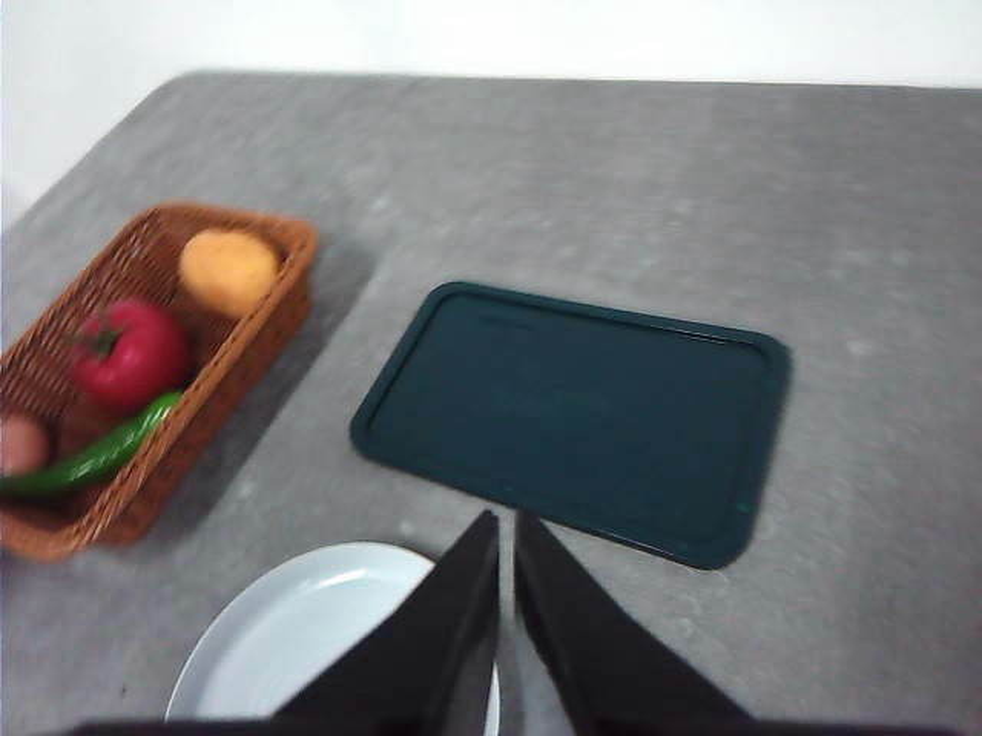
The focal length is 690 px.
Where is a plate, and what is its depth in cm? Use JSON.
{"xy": [287, 627], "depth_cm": 40.7}
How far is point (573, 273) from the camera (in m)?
0.536
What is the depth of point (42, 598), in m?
0.462
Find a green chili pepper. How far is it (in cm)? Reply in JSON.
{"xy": [108, 453], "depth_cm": 48.0}
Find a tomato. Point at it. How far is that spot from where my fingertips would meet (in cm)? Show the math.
Where the fingertips would meet: pixel (508, 531), depth ≈ 12.3 cm
Tomato: pixel (131, 356), depth ≈ 49.2 cm
Ahead = object depth - fingertip depth = 49.2 - 12.3 = 36.9 cm
Right of the fingertips ≈ -26.4 cm
Down from the fingertips ≈ -3.6 cm
Distance = √(ahead² + right² + down²) = √(36.9² + (-26.4)² + (-3.6)²) = 45.5 cm
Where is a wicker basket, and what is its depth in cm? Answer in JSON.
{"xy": [114, 512], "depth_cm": 41.7}
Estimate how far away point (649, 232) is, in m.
0.545
